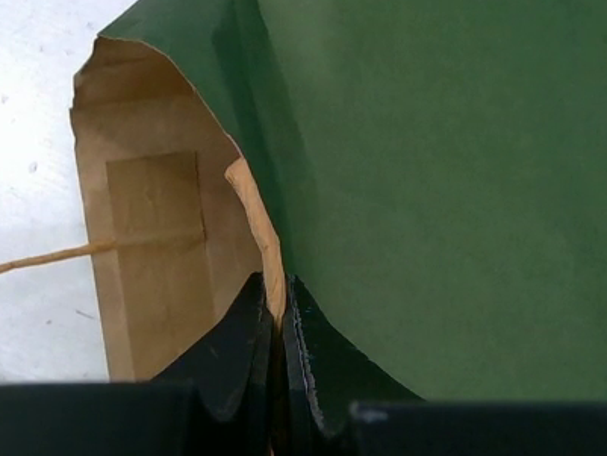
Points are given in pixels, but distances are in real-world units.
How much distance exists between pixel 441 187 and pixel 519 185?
1.77 inches

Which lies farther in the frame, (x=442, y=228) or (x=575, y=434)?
(x=442, y=228)

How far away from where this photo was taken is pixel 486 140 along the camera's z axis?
1.068 ft

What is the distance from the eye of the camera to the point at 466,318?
29.9 cm

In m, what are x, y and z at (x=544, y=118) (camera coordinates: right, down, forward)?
(0.134, -0.061, 0.334)

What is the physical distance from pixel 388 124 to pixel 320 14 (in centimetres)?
7.3

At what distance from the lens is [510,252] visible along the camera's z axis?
31.1cm

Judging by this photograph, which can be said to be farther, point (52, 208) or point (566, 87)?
point (566, 87)

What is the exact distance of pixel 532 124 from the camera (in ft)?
1.088

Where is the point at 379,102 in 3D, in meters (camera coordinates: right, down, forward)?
(0.041, -0.068, 0.320)

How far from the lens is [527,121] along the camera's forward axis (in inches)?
13.06

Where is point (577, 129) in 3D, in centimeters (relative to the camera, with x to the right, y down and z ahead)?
(15.4, -5.6, 33.6)

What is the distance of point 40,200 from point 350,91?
0.175 m

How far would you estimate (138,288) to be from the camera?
30.2 centimetres

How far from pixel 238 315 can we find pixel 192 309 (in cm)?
19.4

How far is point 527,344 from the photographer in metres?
0.305

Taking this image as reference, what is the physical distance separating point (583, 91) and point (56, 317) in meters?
0.316

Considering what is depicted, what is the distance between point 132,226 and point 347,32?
15.6cm

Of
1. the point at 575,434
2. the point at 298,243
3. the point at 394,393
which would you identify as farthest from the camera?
the point at 298,243

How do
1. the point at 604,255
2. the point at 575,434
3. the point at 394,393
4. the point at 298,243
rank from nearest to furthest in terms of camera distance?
the point at 575,434, the point at 394,393, the point at 298,243, the point at 604,255

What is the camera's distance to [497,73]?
0.335m

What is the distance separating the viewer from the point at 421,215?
30.7 cm
